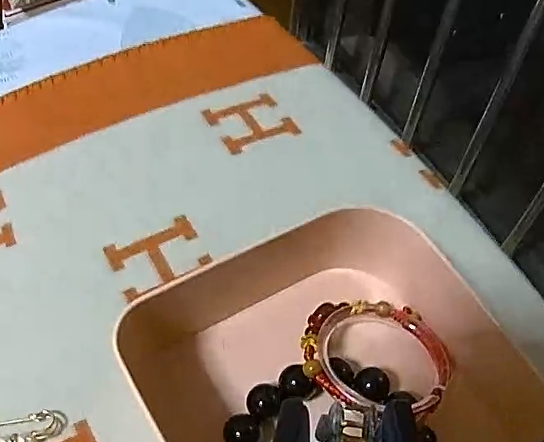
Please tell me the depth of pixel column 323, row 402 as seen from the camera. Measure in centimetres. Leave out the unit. 19.3
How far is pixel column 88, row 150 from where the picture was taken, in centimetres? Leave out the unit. 28.4
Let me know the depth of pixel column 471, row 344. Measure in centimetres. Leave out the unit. 19.2
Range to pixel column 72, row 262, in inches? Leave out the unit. 9.3
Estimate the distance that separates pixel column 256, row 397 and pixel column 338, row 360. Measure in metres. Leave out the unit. 0.036
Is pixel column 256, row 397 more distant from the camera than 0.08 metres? Yep
